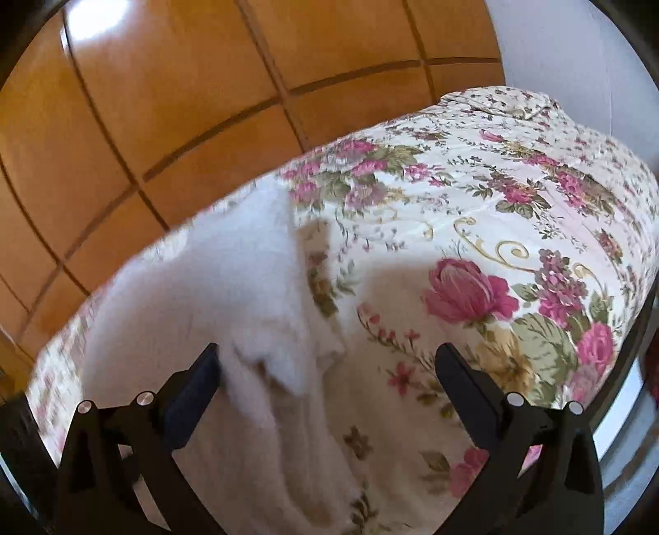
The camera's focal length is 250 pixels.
> How far away from the viewer does the spot at pixel (x=208, y=356) sit?
9.4 cm.
> the spot at pixel (x=466, y=86) or the spot at pixel (x=411, y=207) nearer to camera
The spot at pixel (x=411, y=207).
> In this picture, how far from the camera is the spot at pixel (x=329, y=353)?
15.4 cm.
> what's the real distance the spot at pixel (x=237, y=137) to the spot at pixel (x=411, y=207)
42.2 cm.
> Is it more than 92 cm from the camera to the spot at pixel (x=237, y=137)?
No.
